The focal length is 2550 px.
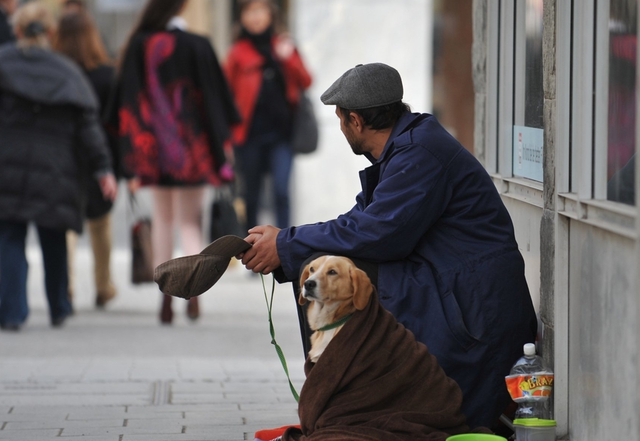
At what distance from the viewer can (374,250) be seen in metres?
8.93

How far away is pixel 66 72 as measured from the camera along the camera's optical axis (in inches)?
600

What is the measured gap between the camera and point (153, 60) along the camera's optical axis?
1613 centimetres

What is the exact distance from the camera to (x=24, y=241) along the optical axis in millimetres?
15446

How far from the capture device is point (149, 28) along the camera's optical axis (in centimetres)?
1654

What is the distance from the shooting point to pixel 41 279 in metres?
20.3

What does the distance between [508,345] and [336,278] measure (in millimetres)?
806

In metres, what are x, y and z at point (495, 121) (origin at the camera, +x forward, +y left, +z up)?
(11.41, -0.79, 0.44)

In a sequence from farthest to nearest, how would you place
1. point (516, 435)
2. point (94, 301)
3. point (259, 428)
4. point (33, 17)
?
1. point (94, 301)
2. point (33, 17)
3. point (259, 428)
4. point (516, 435)

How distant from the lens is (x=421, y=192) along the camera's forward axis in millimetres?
8926

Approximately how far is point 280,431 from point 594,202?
1937mm

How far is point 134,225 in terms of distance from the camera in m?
16.9

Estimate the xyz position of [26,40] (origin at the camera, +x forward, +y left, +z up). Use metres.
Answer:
(15.33, 1.76, 1.08)

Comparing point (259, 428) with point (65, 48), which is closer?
point (259, 428)

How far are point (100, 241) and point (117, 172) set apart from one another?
592 millimetres

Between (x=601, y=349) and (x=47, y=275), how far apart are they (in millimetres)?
8207

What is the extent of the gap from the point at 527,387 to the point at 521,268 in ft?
1.88

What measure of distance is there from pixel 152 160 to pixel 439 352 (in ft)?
24.8

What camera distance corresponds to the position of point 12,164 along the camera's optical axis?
49.2 feet

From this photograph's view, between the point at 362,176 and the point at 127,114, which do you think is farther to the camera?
the point at 127,114

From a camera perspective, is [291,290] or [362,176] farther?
[291,290]

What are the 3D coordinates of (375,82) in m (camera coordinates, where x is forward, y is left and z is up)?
(9.28, -0.20, 0.50)

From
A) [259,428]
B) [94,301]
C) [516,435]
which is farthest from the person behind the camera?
[94,301]
